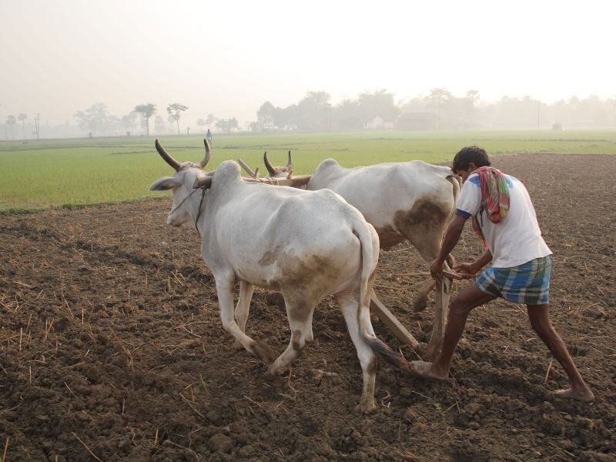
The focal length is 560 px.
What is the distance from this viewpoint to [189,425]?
4.05 meters

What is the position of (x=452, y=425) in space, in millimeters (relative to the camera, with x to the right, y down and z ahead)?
(1016, 1368, 3977)

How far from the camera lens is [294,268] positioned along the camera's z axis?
4.16 metres

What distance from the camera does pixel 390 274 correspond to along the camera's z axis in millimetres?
7277

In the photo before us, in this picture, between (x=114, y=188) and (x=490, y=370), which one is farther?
(x=114, y=188)

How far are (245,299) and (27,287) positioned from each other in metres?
3.51

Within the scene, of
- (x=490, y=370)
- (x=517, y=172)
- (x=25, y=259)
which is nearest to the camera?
(x=490, y=370)

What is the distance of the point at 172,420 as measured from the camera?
4.07 meters

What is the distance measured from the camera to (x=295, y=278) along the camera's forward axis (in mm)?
4184

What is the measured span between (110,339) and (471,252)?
565cm

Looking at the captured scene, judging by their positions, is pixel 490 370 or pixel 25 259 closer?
pixel 490 370

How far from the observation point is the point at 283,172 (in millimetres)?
7375

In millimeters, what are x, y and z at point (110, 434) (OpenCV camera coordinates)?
(-1376, 1419, 3938)

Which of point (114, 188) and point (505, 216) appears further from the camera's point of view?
point (114, 188)

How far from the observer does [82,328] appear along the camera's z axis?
19.0ft

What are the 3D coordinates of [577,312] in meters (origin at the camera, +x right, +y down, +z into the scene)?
(2.81, 0.85, 5.89)

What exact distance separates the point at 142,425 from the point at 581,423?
3.06m

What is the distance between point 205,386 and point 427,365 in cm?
181

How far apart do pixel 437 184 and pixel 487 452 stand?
3049 mm

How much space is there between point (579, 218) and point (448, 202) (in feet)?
22.3

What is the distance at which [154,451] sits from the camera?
3.80m

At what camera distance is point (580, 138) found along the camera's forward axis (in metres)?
57.0

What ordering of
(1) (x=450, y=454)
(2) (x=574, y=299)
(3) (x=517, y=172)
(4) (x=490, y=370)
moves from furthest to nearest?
(3) (x=517, y=172), (2) (x=574, y=299), (4) (x=490, y=370), (1) (x=450, y=454)
